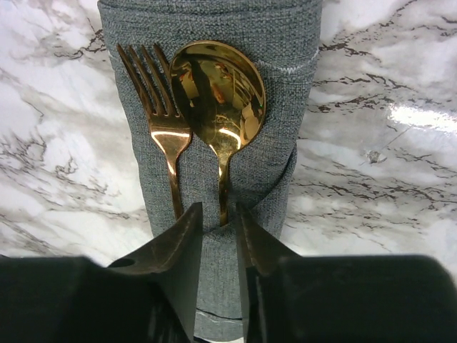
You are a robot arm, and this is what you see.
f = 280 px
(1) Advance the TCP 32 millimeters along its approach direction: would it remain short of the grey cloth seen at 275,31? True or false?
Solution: False
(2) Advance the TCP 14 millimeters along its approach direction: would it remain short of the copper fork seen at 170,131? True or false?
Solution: True
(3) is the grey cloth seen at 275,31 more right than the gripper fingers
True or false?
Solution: True
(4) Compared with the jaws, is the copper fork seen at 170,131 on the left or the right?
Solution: left
